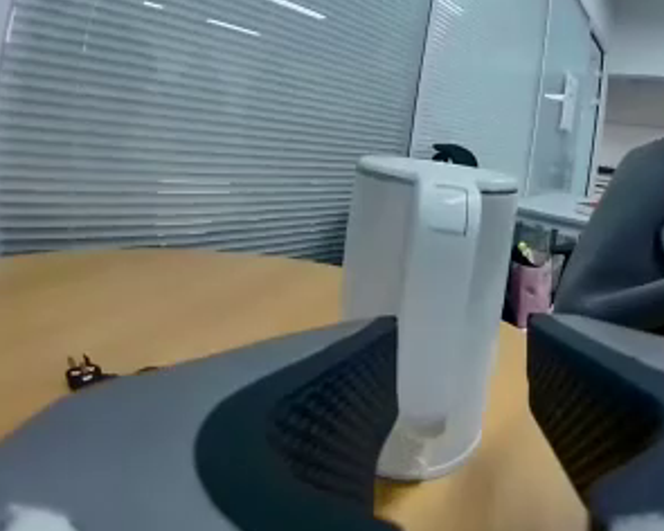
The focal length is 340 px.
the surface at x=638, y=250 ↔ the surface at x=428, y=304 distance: 11 cm
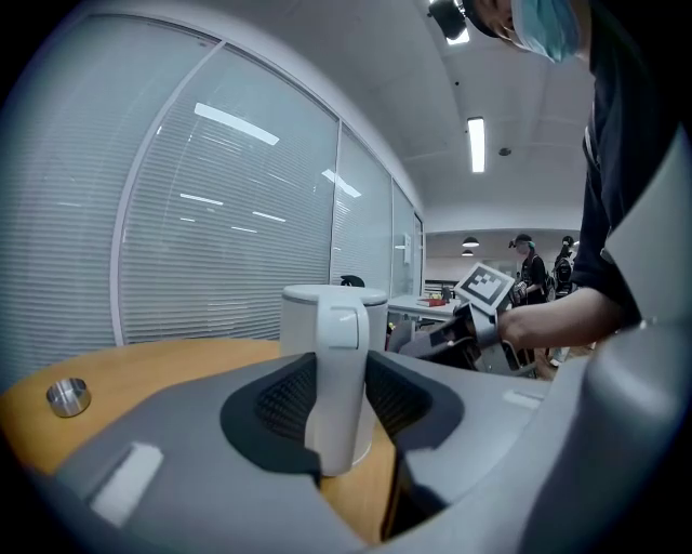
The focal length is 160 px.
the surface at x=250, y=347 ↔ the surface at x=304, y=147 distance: 114 cm
